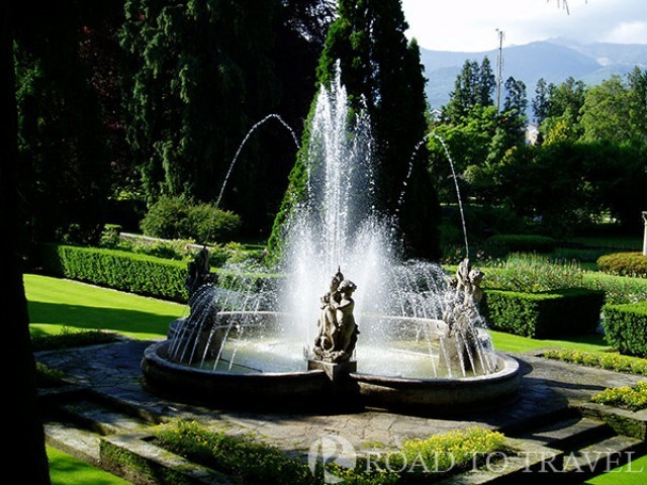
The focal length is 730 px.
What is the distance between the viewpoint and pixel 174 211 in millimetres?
27672

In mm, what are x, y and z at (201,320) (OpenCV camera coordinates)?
(-1748, 1124, 10445)

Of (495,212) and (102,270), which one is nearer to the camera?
(102,270)

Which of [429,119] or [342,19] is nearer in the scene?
[342,19]

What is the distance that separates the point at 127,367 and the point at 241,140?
21.0 metres

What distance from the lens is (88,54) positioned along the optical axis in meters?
32.4

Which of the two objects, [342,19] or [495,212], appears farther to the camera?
[495,212]

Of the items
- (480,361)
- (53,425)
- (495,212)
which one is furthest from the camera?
(495,212)

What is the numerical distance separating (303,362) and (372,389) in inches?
84.7

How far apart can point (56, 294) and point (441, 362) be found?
11.1 meters

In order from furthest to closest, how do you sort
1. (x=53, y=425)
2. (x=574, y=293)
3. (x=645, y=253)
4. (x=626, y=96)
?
(x=626, y=96) → (x=645, y=253) → (x=574, y=293) → (x=53, y=425)

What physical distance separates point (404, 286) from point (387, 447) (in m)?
9.42

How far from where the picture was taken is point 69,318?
14797 mm

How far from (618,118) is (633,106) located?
1543 millimetres

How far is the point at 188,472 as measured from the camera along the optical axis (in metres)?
6.30

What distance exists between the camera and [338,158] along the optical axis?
18859mm

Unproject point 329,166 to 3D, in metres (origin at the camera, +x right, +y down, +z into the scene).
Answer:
(0.14, -1.98, 18.86)

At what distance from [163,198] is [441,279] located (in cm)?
1472

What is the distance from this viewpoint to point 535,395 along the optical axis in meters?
9.46

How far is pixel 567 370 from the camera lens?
36.6ft

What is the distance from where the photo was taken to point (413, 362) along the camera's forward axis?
1090 cm

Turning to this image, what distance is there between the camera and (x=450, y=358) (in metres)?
10.4

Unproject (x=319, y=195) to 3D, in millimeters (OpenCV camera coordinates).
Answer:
(-92, -1220, 18891)
